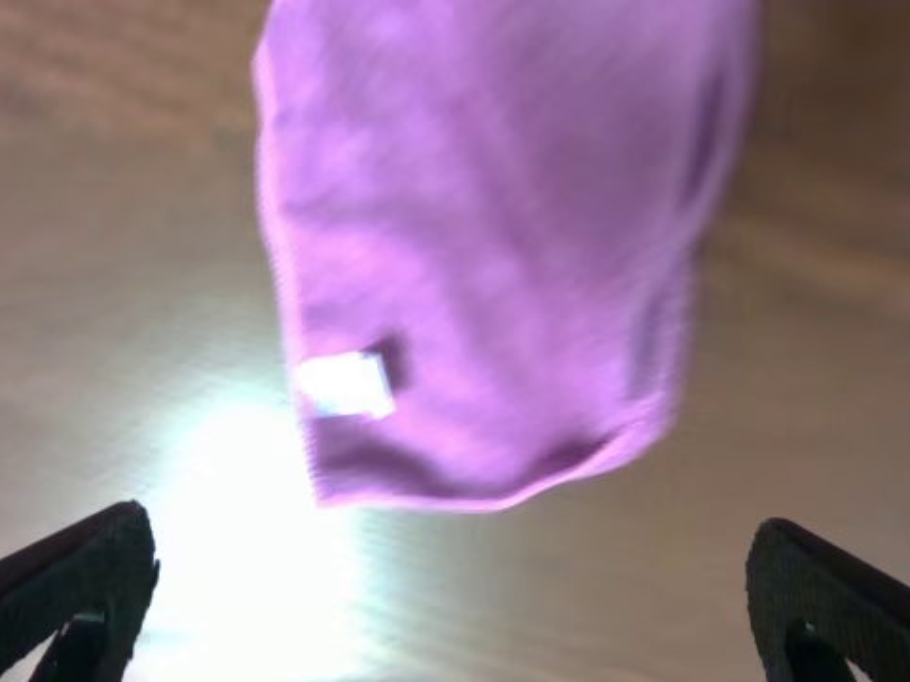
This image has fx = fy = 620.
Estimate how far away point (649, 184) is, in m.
0.218
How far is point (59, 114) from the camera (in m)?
0.225
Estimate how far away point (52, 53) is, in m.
0.222
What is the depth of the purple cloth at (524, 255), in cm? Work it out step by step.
Physical span ~ 15.3 cm
Endpoints: (272, 255), (692, 255)
Span in the image = 692 - 272 = 420 px
Distance = focal length * physical span / span in the image = 620 * 15.3 / 420 = 22.6 cm
